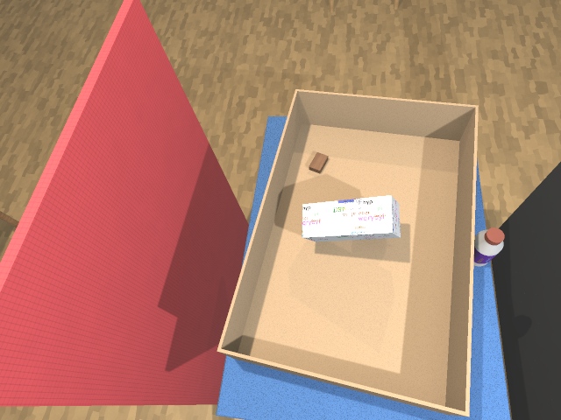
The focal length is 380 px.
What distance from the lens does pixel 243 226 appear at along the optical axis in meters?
1.638

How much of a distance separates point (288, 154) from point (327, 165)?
99 millimetres

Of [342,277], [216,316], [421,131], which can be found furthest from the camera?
[216,316]

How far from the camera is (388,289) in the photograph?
2.521 ft

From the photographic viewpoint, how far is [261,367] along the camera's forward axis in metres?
0.735

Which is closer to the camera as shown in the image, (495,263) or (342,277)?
(342,277)

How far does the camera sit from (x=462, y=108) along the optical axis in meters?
0.813

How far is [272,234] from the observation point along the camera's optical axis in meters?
0.858

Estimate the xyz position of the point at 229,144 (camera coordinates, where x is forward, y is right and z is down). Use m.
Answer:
(1.960, -0.266, -0.339)

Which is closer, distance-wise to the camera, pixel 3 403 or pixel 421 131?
pixel 3 403

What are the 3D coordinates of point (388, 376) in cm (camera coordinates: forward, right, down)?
(69.6, 19.9, 30.8)

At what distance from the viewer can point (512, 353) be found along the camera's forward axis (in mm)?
1294

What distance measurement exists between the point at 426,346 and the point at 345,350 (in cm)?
15.1

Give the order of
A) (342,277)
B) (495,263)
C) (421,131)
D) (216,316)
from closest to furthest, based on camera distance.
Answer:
(342,277) → (421,131) → (216,316) → (495,263)

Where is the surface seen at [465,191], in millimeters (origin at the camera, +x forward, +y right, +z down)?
(767, 376, -38)

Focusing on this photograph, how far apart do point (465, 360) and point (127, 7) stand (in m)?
0.876

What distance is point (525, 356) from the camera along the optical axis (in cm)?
120.3

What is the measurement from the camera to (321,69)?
2.118 metres

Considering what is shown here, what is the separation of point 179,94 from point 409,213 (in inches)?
25.07

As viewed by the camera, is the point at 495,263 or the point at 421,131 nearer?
the point at 421,131

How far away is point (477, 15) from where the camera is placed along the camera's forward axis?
2.154 meters

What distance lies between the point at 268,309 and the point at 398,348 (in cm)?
26.3

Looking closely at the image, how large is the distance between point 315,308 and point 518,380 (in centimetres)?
92.5
